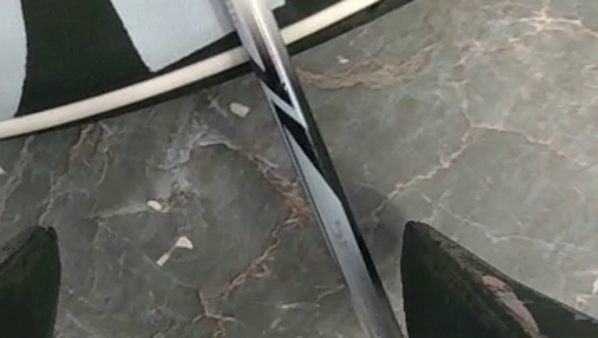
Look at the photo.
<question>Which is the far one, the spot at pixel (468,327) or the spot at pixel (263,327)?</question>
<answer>The spot at pixel (263,327).</answer>
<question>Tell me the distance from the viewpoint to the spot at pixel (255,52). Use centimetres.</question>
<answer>13 cm.</answer>
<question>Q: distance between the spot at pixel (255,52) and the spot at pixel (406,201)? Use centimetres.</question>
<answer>5 cm.</answer>
